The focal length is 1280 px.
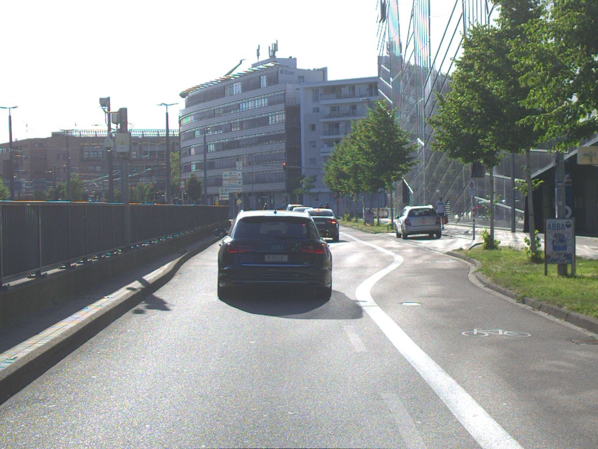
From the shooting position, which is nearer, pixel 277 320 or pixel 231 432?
pixel 231 432

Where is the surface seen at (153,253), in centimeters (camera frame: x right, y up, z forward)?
(-325, -64, 2848)

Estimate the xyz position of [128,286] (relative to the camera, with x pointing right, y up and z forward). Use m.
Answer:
(-2.82, -1.01, 21.15)

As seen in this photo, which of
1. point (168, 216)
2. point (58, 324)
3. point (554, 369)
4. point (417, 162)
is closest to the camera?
point (554, 369)

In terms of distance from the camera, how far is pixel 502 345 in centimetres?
1419

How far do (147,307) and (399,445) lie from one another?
11010 mm

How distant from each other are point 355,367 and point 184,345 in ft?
8.24

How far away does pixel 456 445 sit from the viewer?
825cm

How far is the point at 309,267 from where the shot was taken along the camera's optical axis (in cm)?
1942

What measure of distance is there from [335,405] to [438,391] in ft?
3.66

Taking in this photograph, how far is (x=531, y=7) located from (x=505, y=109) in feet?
7.86

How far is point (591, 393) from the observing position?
1048 centimetres

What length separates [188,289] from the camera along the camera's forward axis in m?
22.6

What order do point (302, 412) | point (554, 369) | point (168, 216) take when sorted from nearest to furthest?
point (302, 412)
point (554, 369)
point (168, 216)

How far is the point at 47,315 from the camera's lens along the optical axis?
15632 millimetres

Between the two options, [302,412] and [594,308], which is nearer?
[302,412]

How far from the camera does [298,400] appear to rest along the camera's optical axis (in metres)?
10.0

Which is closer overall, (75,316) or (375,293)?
(75,316)

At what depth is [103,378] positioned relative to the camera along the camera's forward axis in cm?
1119

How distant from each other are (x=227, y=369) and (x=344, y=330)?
158 inches

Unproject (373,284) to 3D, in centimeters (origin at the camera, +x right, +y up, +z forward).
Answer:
(143, -114, 2448)

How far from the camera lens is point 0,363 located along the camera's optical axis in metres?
11.0

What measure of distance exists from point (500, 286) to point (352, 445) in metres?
16.1
